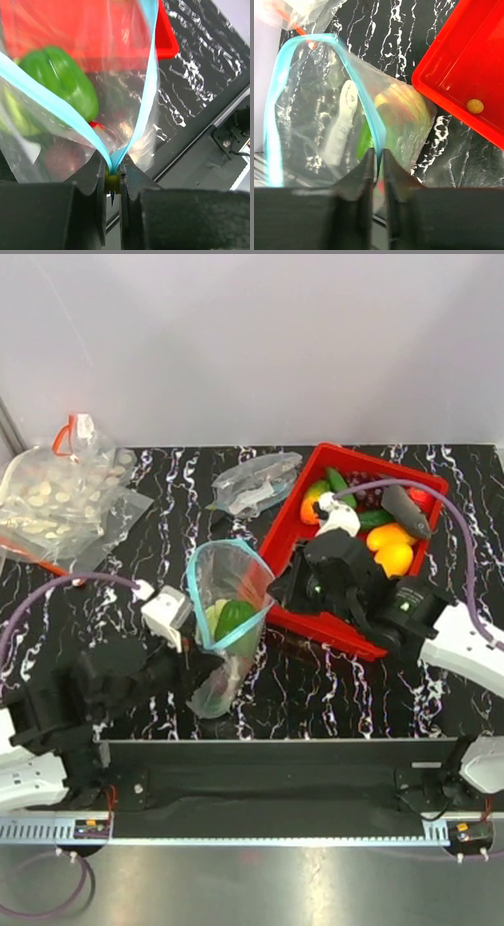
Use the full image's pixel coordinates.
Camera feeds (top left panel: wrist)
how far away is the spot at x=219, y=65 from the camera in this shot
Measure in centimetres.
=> That's 53.8 cm.
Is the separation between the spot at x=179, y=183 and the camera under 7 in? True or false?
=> false
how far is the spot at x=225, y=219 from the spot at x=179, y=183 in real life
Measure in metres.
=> The distance is about 0.377 m.
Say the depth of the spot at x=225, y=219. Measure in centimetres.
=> Depth: 3.3 cm.
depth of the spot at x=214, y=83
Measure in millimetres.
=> About 510 mm.
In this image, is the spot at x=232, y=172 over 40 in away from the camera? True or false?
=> false
